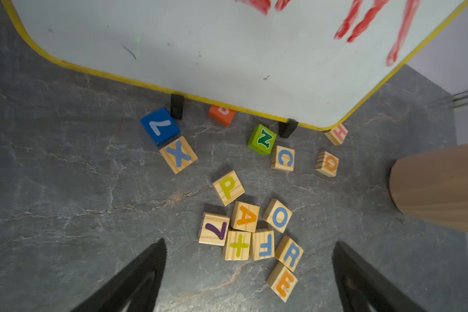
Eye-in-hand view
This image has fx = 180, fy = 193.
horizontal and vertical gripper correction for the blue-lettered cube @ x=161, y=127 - Left 88 mm and up 27 mm
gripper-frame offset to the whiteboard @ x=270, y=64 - Right 29 mm, up 84 mm and forward 143 mm
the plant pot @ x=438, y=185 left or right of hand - Right
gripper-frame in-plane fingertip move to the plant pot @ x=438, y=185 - Right 296 mm and down 71 mm
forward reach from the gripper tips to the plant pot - 152 mm
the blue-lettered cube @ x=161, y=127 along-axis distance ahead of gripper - 118 mm
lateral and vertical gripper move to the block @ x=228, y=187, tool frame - Left 17 mm and down 40 mm
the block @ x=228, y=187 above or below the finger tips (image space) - Above
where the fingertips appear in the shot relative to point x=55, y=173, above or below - Below
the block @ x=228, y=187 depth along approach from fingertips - 107 mm
